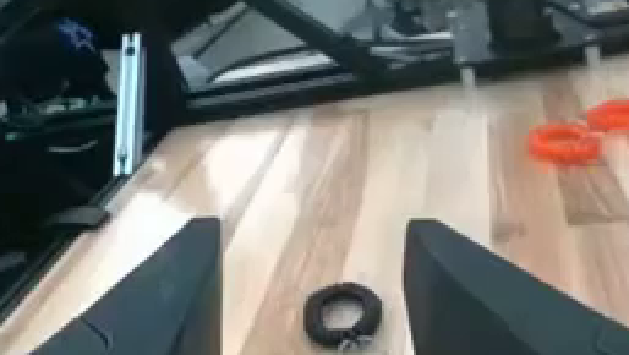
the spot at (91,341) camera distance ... 0.070 m
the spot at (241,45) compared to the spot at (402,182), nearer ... the spot at (402,182)
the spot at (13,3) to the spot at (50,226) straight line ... 0.307 m
